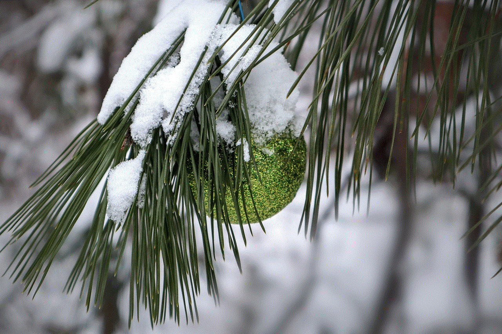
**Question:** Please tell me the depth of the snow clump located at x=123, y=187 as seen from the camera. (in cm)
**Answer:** It's roughly 26.9 centimetres from the lens.

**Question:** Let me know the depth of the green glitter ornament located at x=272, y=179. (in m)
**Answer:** It's roughly 0.316 metres from the lens.

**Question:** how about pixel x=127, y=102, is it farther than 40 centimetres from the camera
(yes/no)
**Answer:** no

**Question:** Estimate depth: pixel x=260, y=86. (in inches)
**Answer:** Its depth is about 11.8 inches.

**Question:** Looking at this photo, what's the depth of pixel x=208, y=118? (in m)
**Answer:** Maybe 0.276 metres.

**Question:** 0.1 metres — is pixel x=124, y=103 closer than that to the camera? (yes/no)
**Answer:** no

